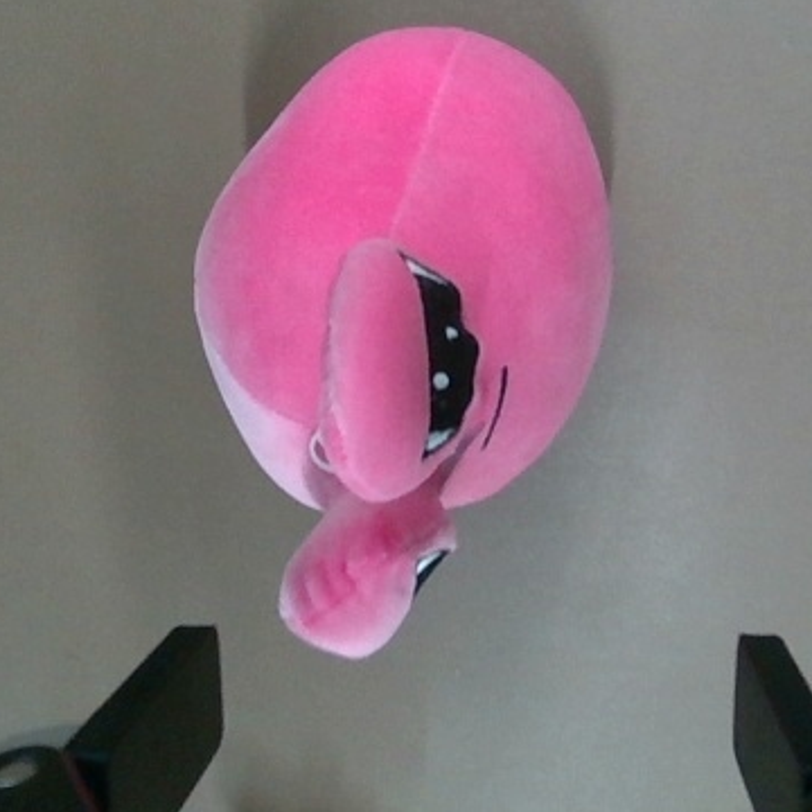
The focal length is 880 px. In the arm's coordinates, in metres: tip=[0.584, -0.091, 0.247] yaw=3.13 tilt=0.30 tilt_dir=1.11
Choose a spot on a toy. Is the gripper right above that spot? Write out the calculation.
Toy: at (413, 307)
Going straight down, the gripper lands at: (554, 405)
Gap right in the picture ≈ -0.025 m
Gap up in the picture ≈ 0.056 m
Picture right, in the arm's axes = (cos(yaw), sin(yaw)) = (cos(3.13), sin(3.13)) = (-1.000, 0.012)
Picture up, in the arm's axes = (-sin(yaw), cos(yaw)) = (-0.012, -1.000)
Move = gap right · picture right + gap up · picture up = -0.025 · (-1.000, 0.012) + 0.056 · (-0.012, -1.000) = (0.024, -0.056) m
Goal = tip + move = (0.584, -0.091) + (0.024, -0.056) = (0.608, -0.147) m
Distance to move = √(0.024² + (-0.056)²) = 0.061 m
Lined up (within 0.02 m)? 0.061 ≥ 0.02, so no
